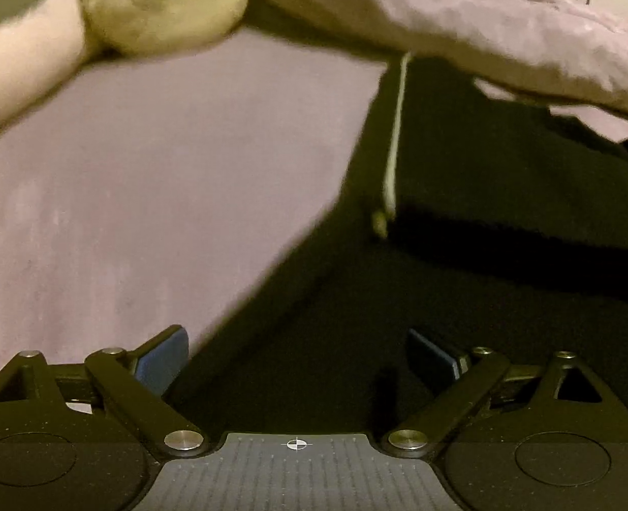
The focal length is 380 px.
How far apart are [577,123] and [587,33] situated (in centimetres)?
22.0

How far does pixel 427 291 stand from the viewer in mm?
209

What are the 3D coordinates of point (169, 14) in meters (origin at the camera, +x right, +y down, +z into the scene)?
(-0.193, -0.327, 0.420)

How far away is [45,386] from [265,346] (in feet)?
0.387

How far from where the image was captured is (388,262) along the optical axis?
0.221 m

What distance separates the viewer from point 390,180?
23.1cm

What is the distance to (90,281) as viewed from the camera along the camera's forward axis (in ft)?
0.687

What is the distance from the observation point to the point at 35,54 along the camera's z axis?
1.097 ft

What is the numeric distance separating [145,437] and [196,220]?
19.9cm

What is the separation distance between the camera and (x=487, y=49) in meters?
0.403

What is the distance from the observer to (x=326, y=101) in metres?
0.368

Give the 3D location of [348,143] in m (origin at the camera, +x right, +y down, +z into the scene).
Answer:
(0.030, -0.095, 0.316)

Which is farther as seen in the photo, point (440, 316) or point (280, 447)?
point (440, 316)

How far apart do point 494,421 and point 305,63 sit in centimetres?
46.4

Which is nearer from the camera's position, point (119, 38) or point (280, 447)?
point (280, 447)

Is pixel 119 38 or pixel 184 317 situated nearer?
pixel 184 317

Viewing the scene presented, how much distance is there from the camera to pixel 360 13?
42.6 cm
